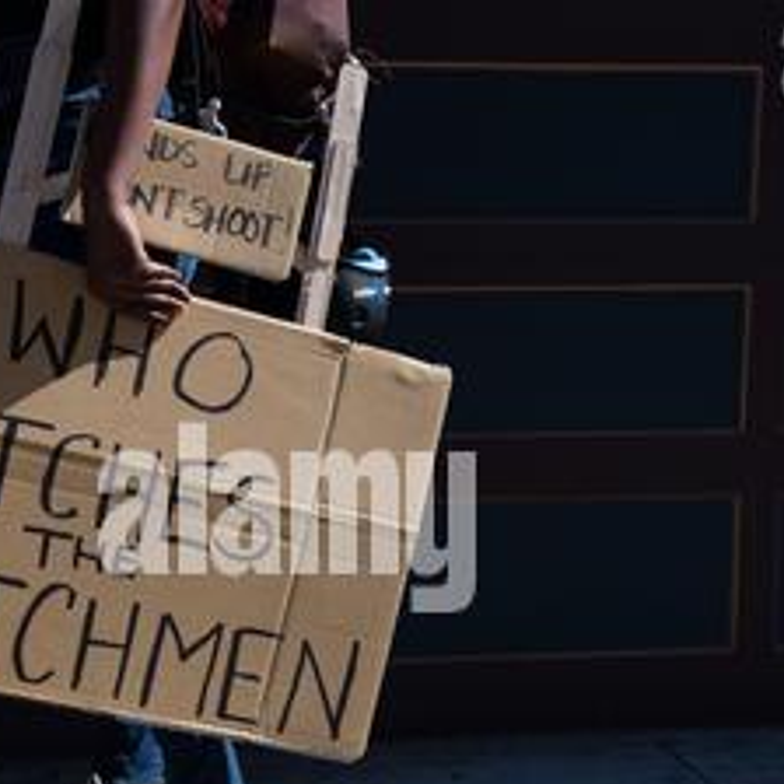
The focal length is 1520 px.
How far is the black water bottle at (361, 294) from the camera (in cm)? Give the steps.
Opposite edges: (370, 245), (354, 339)
True size ≈ 15.4 cm
Apparent size = √((370 − 354)² + (339 − 245)²) = 95 px
Depth = focal length × true size ÷ apparent size = 1520 × 15.4 ÷ 95 = 246.4 cm
